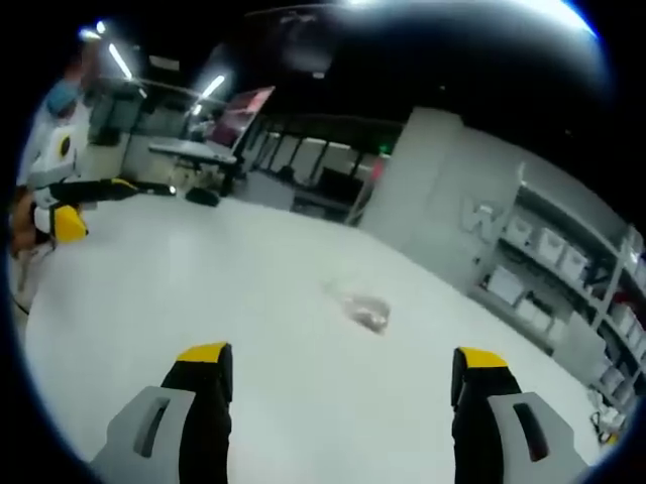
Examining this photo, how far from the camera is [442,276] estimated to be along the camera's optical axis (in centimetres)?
249.6

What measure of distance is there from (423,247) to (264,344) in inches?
108.97

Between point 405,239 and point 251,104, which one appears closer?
point 251,104

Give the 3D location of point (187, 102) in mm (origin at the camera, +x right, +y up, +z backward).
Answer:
(-2879, 2884, -2633)

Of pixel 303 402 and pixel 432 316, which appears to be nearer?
pixel 303 402

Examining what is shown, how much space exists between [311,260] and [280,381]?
0.33 meters

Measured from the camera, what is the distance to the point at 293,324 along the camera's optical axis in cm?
24.7

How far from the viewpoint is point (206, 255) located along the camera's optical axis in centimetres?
28.8

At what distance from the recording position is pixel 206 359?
0.244 ft

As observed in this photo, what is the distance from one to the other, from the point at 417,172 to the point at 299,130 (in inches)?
122.71

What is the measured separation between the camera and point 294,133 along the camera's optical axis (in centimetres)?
440.0

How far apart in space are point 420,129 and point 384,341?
3128 mm

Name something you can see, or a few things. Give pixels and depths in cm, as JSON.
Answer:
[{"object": "bag", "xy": [365, 312], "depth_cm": 32.3}]

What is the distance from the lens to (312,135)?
13.605ft

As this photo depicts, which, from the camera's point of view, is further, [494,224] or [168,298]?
[494,224]

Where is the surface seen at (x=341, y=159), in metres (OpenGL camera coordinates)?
(0.116, 1.755, -3.880)

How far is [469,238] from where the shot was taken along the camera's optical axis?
2.32m

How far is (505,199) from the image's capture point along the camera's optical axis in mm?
2029
